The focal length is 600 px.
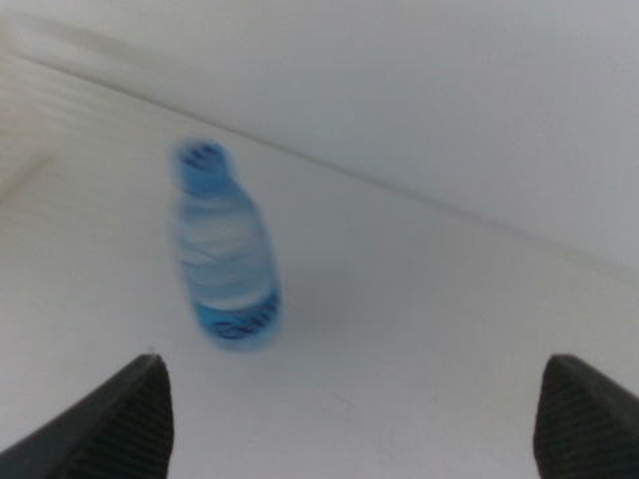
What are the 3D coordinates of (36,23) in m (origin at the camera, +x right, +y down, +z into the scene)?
(-0.301, -0.230, 0.642)

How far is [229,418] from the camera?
415mm

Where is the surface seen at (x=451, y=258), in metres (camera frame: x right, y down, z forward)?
(0.113, 0.016, 0.513)

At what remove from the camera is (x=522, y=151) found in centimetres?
46.9

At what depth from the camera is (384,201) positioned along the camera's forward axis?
21.93 inches

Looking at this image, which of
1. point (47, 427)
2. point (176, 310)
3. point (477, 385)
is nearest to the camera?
point (47, 427)

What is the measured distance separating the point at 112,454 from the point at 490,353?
399mm

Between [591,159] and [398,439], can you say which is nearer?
[398,439]

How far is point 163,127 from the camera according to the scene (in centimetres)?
62.5

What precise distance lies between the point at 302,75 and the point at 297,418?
285mm

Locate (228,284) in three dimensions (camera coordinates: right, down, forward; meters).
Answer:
(-0.058, 0.029, 0.384)

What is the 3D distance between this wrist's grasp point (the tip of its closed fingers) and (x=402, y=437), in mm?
311

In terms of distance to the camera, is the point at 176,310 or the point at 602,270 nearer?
the point at 176,310

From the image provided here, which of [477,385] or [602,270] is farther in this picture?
[602,270]

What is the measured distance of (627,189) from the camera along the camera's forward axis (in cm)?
45.0

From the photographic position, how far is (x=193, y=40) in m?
0.55

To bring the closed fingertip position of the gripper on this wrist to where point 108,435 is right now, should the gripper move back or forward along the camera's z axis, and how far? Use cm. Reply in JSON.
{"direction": "back", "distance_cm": 2.9}

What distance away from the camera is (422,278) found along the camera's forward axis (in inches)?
19.60

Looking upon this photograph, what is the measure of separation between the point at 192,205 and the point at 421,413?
0.21m

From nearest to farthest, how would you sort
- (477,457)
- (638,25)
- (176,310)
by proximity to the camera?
(638,25) → (477,457) → (176,310)

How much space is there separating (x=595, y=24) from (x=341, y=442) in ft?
1.03

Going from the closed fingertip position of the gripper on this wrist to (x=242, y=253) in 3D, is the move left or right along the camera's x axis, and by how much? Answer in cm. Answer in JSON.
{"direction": "left", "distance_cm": 5.3}

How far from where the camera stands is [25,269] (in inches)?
19.54

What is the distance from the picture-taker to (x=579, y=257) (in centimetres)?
51.3

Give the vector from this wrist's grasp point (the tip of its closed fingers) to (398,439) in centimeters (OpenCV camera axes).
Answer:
(4.7, 10.3, 28.9)

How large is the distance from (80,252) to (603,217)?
42.8cm

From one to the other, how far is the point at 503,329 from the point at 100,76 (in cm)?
49.3
